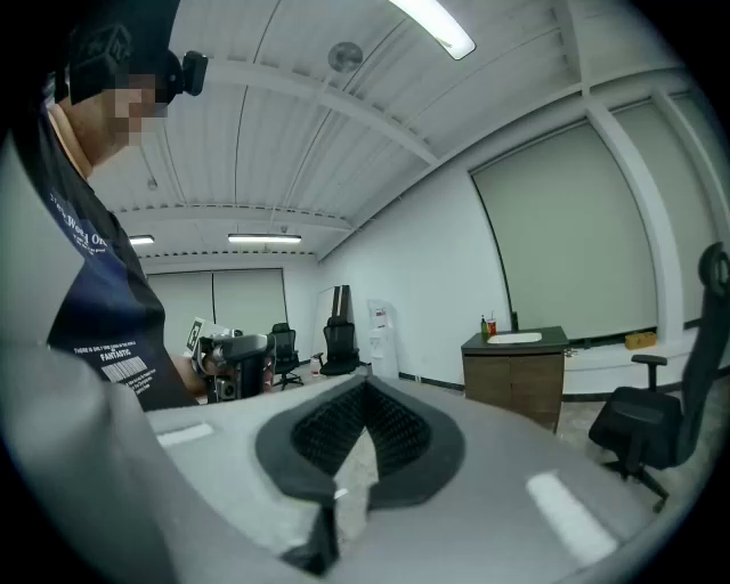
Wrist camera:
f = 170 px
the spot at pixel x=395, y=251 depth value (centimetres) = 235
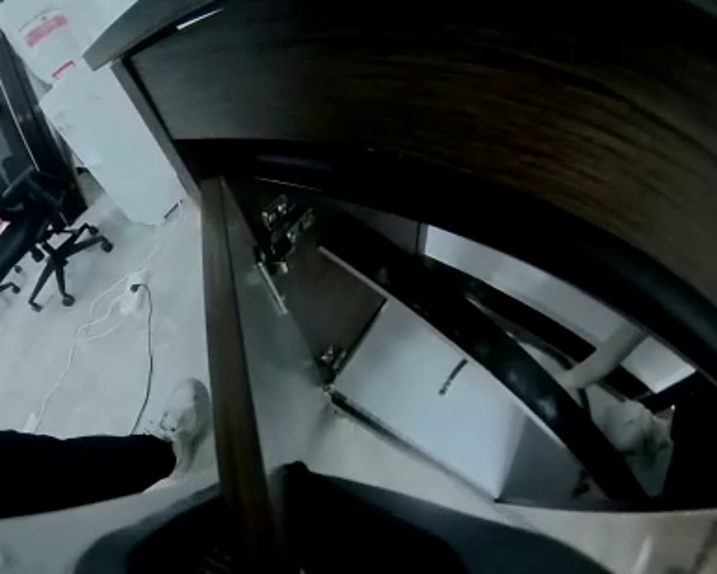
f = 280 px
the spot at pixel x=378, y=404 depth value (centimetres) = 48
